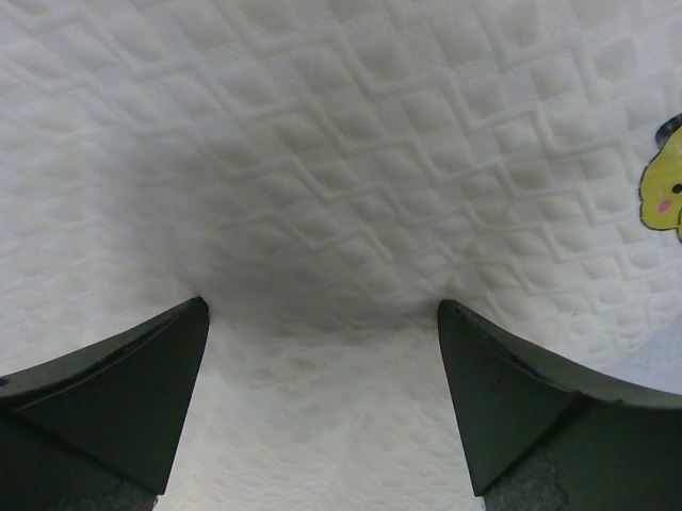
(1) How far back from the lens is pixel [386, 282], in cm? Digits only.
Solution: 13.5
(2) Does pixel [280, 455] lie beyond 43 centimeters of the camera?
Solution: No.
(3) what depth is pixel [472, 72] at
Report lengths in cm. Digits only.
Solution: 10.3
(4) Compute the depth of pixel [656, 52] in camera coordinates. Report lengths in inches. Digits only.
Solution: 4.0
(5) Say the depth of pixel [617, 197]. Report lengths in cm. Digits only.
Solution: 12.1
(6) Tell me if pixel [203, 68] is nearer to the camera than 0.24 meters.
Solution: Yes.
